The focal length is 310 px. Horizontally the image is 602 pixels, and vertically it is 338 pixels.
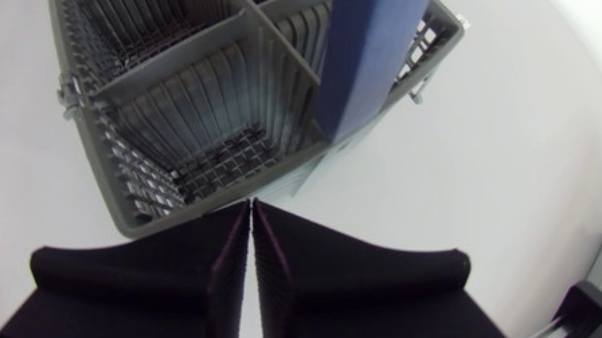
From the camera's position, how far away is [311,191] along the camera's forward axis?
206mm

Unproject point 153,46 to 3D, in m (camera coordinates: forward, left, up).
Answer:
(0.215, 0.119, 0.100)

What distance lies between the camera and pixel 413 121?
22.8cm

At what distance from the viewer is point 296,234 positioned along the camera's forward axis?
7.2 centimetres

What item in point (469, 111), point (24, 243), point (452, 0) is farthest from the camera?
point (452, 0)

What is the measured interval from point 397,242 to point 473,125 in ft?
0.402

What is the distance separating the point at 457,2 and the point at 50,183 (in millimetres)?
435

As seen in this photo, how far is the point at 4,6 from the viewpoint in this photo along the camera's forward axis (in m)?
0.212

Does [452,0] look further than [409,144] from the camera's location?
Yes

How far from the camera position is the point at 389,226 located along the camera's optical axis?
0.677ft

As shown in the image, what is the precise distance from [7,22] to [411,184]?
1.548 ft

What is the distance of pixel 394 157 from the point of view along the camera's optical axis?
219 mm

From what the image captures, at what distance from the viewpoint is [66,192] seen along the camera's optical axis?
0.598 ft

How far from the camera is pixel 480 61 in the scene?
25.4 cm

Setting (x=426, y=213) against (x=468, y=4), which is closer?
(x=426, y=213)

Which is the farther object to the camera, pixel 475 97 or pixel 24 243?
pixel 475 97

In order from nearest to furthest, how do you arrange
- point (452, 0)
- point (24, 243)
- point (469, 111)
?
point (24, 243) → point (469, 111) → point (452, 0)

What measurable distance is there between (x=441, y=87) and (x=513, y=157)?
0.098 m

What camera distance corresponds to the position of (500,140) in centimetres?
23.5

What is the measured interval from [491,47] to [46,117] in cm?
43.8

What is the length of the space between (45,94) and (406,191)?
0.314 meters

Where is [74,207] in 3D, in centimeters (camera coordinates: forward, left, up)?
(18.1, 16.5, -3.5)

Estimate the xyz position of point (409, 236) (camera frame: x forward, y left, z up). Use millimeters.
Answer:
(206, -78, -50)
